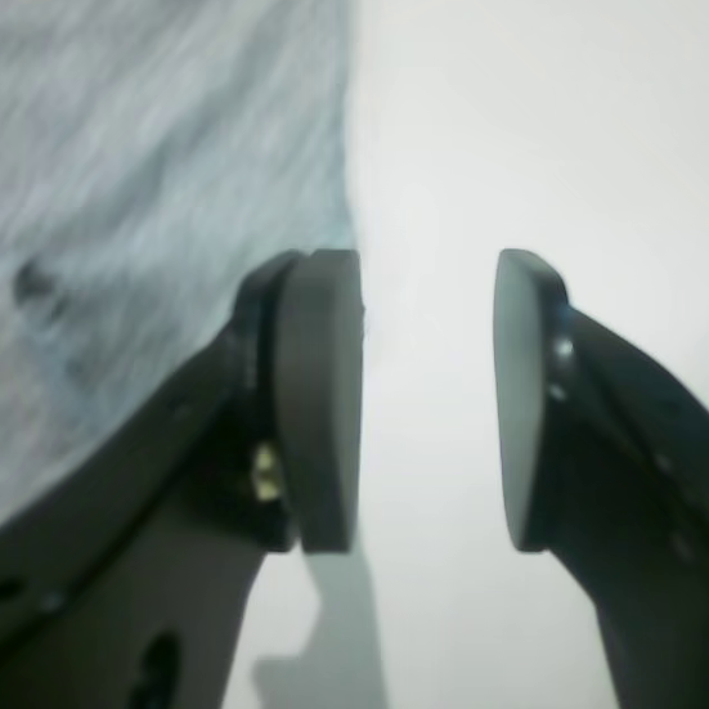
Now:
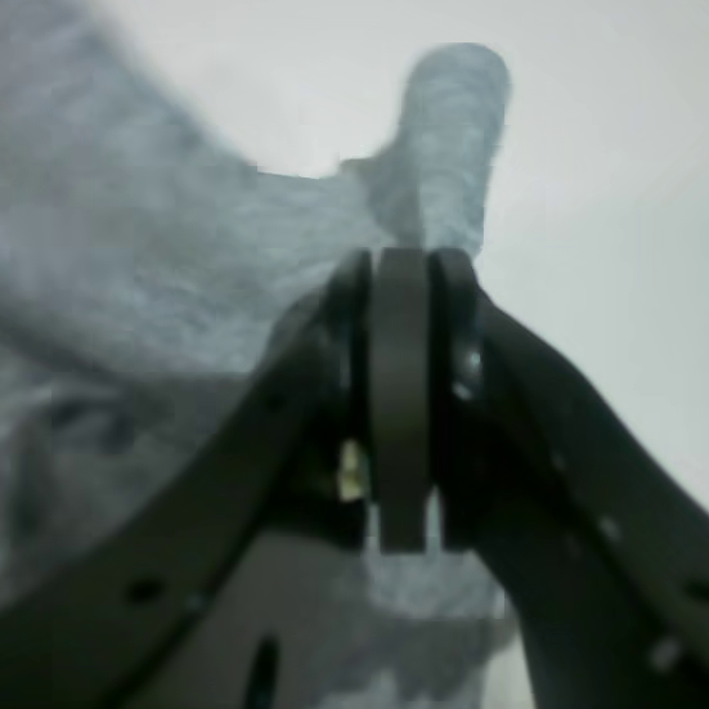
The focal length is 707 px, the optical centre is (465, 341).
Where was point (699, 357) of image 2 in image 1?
out of view
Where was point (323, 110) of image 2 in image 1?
out of view
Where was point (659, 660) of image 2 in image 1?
on the gripper
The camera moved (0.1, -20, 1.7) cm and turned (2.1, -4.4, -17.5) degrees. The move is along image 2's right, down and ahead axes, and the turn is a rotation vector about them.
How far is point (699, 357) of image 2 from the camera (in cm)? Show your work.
Same point in image 1: out of view, so can't triangulate
Depth by eye ~ 25.2 cm
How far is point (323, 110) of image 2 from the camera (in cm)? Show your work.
Same point in image 1: out of view, so can't triangulate
Depth by eye ~ 21.1 cm
